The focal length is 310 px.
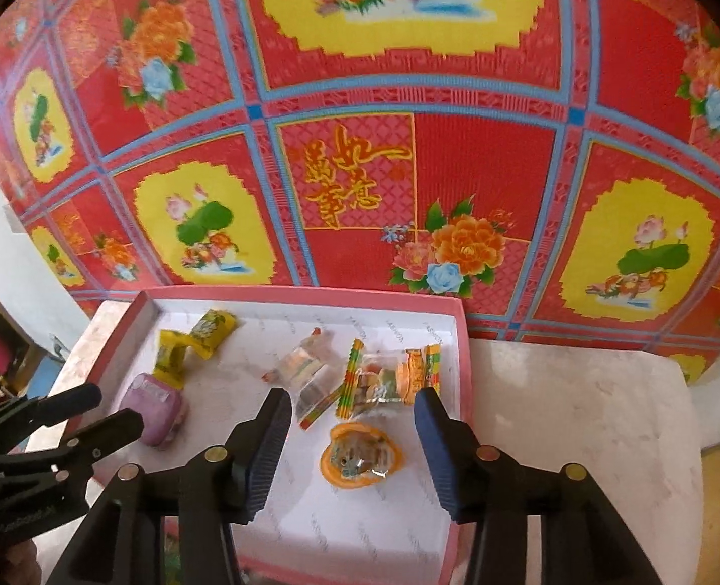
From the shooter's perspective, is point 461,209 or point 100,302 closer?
point 461,209

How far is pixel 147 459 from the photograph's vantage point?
0.157m

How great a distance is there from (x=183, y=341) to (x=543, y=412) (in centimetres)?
25.4

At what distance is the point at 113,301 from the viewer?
0.290 m

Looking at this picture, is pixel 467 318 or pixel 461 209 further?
pixel 467 318

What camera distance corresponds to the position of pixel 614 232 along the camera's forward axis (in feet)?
0.407

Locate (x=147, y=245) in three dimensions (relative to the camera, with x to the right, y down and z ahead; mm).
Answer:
(-176, -43, 212)

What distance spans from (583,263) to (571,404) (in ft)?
0.298

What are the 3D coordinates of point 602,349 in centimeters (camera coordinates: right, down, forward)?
(19.3, 4.1, 18.6)

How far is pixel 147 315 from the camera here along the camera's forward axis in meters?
0.247

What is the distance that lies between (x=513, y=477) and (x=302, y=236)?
16.3 cm

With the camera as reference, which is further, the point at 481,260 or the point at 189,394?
the point at 189,394

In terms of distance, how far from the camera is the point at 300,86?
115 mm

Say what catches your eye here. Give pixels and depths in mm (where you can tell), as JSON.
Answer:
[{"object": "round orange jelly", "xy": [362, 454], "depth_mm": 143}, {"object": "pale marbled table", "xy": [579, 430], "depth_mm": 144}, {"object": "striped gummy packet", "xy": [389, 379], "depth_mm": 165}, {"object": "tin", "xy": [152, 415], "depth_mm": 165}, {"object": "clear wrapped candy", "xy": [303, 370]}]

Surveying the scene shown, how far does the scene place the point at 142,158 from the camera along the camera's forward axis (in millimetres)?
150

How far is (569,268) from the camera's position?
0.151 m

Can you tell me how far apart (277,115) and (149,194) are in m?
0.117

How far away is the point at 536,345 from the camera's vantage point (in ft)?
0.642
